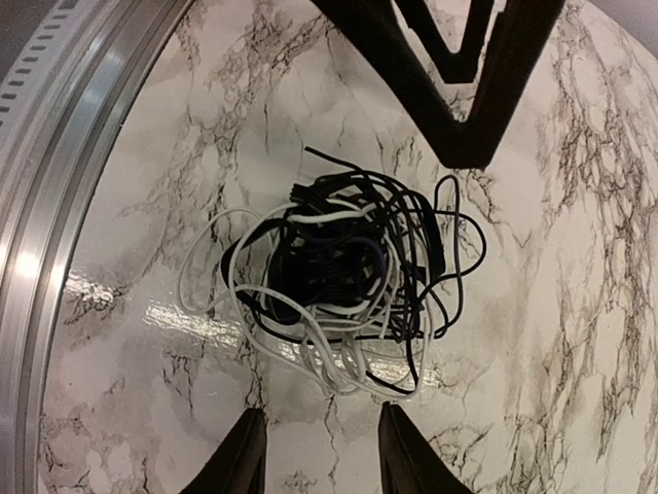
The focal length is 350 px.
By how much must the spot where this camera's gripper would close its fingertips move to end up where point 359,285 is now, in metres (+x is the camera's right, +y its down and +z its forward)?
(0.014, -0.035, 0.046)

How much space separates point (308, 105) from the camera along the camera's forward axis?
197mm

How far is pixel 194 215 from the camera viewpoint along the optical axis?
0.570 ft

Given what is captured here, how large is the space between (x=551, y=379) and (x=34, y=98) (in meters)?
0.394

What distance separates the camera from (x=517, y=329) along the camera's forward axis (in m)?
0.191

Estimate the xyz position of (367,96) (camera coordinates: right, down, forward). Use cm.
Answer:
(2.9, -9.1, 20.5)

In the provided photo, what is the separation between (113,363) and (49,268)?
65 mm

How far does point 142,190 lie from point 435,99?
6.00 inches

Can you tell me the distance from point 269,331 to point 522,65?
148mm

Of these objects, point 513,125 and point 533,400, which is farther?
point 513,125

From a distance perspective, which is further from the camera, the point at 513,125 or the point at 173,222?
the point at 513,125

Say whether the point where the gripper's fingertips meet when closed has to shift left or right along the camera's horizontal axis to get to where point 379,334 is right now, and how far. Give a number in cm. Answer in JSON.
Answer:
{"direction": "right", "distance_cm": 2.8}

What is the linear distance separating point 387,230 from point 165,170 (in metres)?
0.121

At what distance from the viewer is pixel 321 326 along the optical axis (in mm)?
152

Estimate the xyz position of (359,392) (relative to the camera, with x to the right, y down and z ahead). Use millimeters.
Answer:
(20, 75, 169)

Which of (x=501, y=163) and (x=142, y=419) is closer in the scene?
(x=142, y=419)

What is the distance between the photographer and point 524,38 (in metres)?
0.062

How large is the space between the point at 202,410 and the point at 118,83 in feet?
0.644

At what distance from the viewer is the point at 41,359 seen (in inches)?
5.68

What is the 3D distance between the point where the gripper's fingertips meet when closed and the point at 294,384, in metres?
0.075

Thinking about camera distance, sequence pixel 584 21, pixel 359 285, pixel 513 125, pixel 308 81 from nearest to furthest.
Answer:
1. pixel 359 285
2. pixel 308 81
3. pixel 513 125
4. pixel 584 21

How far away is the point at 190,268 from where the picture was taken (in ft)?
0.552

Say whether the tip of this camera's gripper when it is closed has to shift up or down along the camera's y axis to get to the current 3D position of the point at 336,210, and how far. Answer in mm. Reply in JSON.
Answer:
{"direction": "up", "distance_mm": 65}

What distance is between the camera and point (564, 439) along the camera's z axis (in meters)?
0.182

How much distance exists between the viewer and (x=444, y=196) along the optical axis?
0.654ft

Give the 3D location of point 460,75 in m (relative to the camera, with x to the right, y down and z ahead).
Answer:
(0.070, -0.085, 0.156)

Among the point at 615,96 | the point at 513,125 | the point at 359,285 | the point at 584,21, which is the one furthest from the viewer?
the point at 584,21
